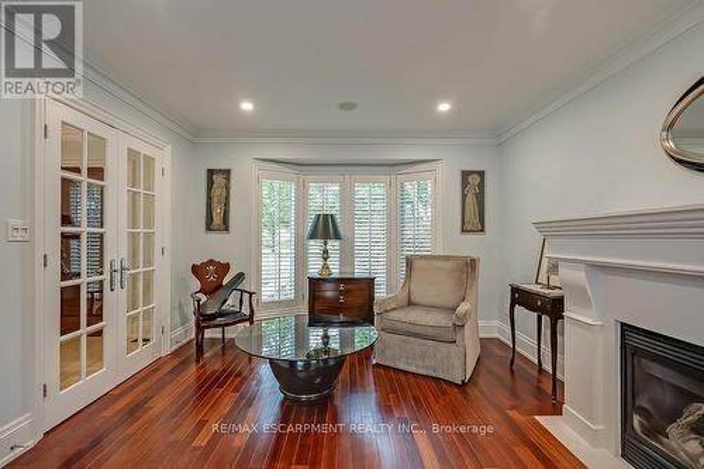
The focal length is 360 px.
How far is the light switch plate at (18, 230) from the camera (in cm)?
210.0
